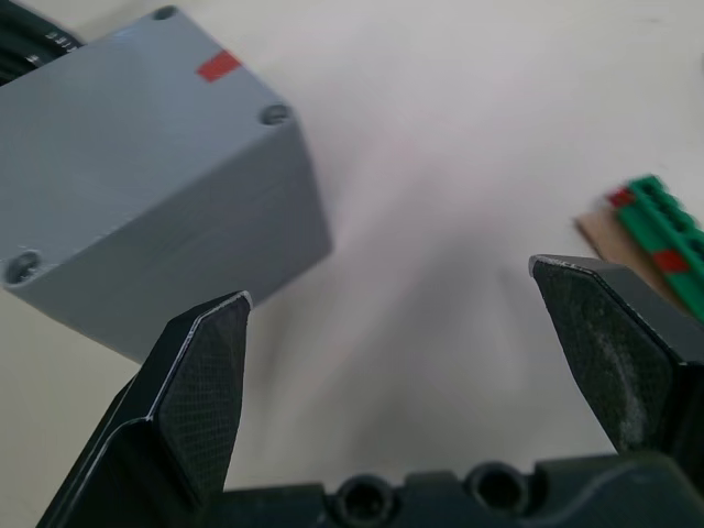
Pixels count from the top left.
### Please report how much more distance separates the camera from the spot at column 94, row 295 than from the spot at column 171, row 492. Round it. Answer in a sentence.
Along the optical axis, the spot at column 94, row 295 is offset behind the spot at column 171, row 492 by 3 centimetres.

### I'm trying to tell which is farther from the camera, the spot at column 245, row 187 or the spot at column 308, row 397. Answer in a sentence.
Of the spot at column 245, row 187 and the spot at column 308, row 397, the more remote from the camera is the spot at column 308, row 397.

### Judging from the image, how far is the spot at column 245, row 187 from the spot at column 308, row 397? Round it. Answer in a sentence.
The direct distance between the spot at column 245, row 187 and the spot at column 308, row 397 works out to 6 centimetres.

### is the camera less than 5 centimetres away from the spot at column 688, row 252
No

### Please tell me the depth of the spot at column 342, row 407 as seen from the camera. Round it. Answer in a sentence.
By my estimate, the spot at column 342, row 407 is 12 centimetres from the camera.

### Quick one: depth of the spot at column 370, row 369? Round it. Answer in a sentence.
Along the camera's viewing axis, the spot at column 370, row 369 is 12 centimetres out.

